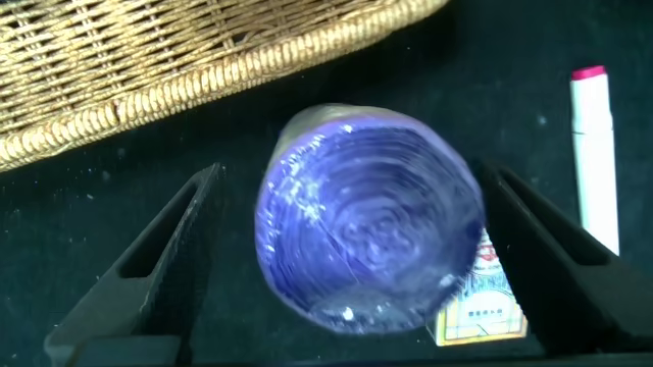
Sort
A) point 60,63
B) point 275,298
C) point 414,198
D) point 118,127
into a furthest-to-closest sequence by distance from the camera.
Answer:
point 275,298, point 60,63, point 118,127, point 414,198

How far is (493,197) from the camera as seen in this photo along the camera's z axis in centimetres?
10.2

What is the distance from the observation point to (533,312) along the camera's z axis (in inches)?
3.27

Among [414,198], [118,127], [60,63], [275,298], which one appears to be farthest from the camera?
[275,298]

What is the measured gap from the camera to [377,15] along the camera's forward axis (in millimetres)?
113

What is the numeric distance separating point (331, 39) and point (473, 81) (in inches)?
4.50

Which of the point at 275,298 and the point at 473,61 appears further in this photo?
the point at 275,298

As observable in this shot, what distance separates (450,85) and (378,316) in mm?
149

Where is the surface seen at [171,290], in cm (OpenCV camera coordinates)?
(-3.5, 2.6, 7.8)

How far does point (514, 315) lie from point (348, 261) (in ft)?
0.61

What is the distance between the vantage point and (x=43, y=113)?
0.17 m

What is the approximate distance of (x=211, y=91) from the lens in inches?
4.58

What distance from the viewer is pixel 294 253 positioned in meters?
0.08

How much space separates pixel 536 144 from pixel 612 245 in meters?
0.08

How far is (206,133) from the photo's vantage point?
7.27 inches

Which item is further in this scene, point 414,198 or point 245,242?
point 245,242

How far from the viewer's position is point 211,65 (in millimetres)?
114

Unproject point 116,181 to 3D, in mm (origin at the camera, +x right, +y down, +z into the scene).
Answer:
(-116, 0, 187)

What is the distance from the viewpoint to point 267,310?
0.21m

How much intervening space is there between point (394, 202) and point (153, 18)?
154 mm

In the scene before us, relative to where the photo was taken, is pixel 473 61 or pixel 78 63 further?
pixel 473 61

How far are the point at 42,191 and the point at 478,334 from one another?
0.28 m

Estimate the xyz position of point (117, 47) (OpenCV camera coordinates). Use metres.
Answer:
(-0.101, -0.068, 0.164)
